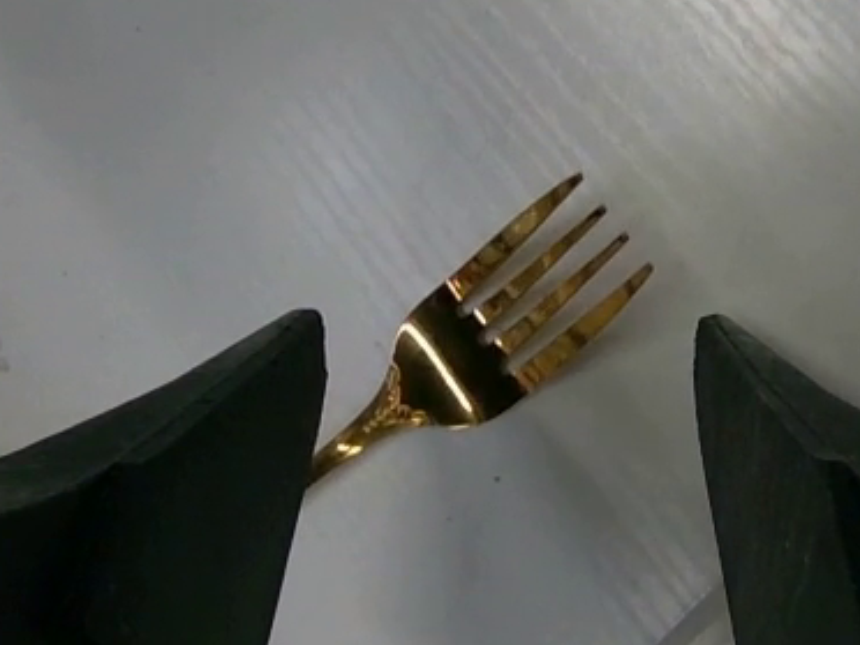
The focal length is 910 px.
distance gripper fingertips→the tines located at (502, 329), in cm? About 2 centimeters straight-line.
